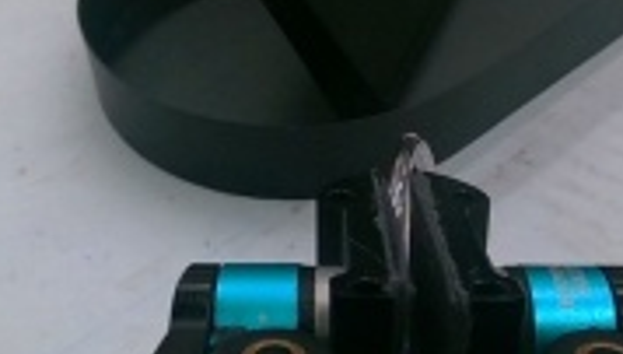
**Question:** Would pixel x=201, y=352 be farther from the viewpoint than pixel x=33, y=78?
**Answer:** Nope

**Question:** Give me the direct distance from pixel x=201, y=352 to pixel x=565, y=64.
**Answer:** 0.223 m

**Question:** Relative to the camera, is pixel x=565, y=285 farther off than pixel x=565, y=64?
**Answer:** Nope

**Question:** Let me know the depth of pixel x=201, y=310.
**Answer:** 0.086 m

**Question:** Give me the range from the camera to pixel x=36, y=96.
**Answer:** 0.279 m

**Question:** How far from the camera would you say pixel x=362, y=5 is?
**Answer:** 0.255 m

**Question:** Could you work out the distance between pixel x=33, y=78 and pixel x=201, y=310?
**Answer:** 0.226 m

